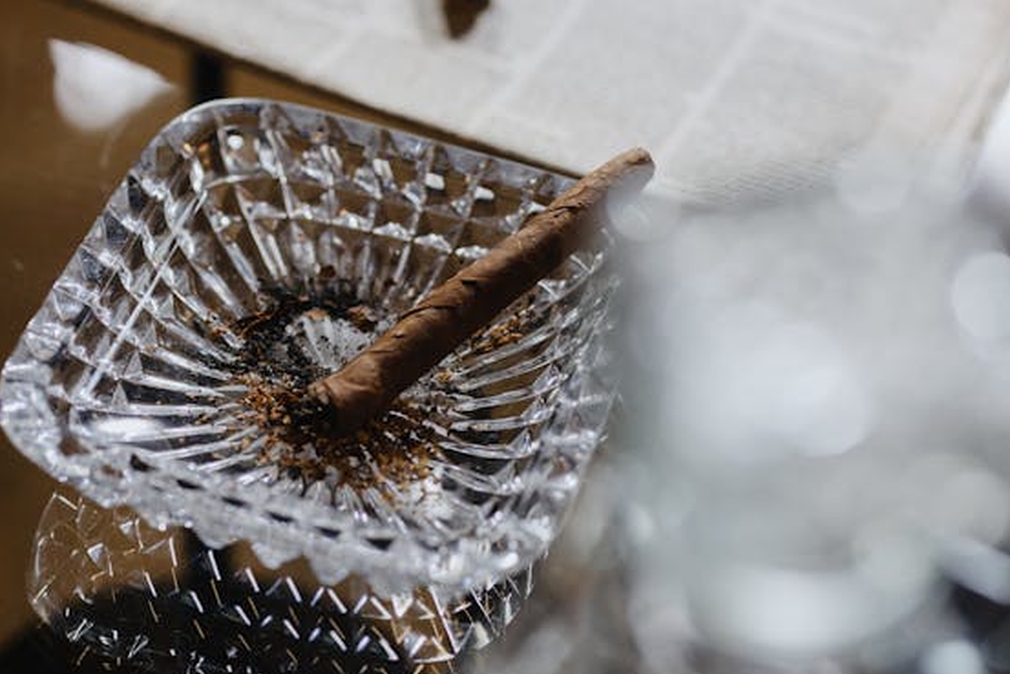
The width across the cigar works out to 14 mm.
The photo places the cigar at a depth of 596 mm.
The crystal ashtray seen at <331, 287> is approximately 139 mm in width.
